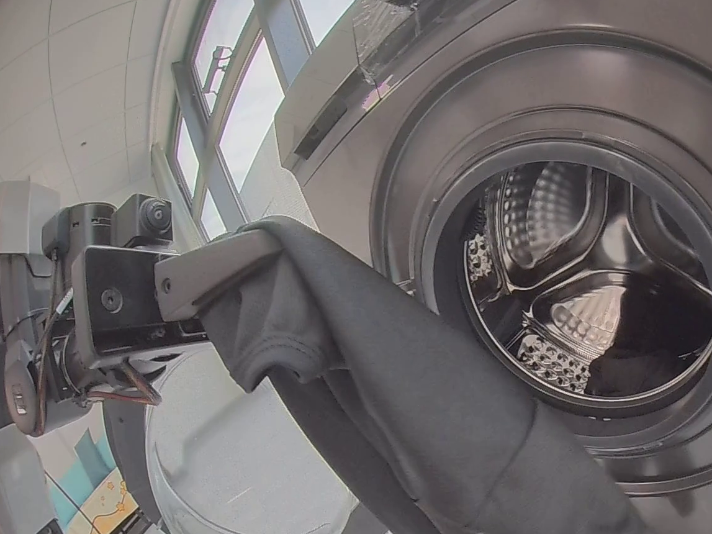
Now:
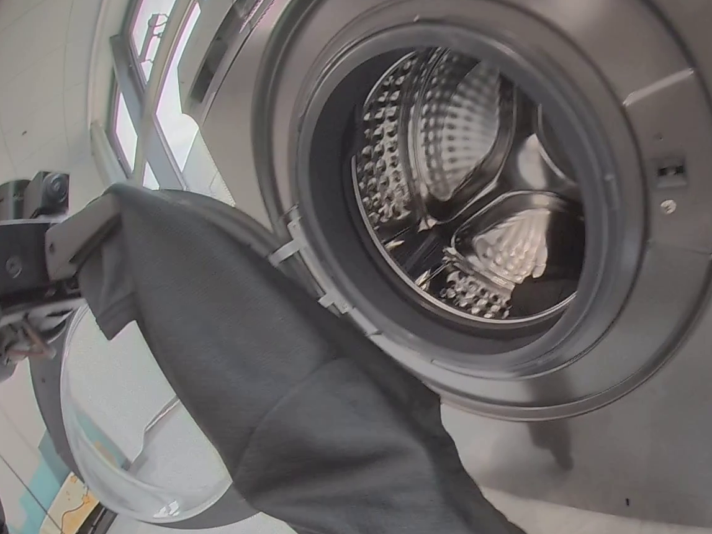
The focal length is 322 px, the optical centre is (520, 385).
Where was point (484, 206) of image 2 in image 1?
[567, 279]
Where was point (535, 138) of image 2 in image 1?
[623, 217]
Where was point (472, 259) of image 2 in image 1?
[550, 326]
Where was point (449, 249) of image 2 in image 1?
[527, 314]
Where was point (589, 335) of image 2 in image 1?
[695, 428]
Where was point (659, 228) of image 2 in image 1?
out of view
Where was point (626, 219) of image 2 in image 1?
out of view
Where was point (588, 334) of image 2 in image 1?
[694, 428]
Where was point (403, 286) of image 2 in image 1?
[503, 358]
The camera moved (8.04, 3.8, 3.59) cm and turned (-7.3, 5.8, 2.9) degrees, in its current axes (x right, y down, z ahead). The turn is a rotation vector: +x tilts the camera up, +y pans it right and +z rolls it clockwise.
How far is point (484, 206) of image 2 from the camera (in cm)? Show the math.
Match in image 1: (567, 279)
Lens distortion: too large to triangulate
Estimated depth ≈ 51.1 cm
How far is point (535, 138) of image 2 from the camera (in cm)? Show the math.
Match in image 1: (623, 217)
Lens distortion: too large to triangulate
Estimated depth ≈ 39.3 cm
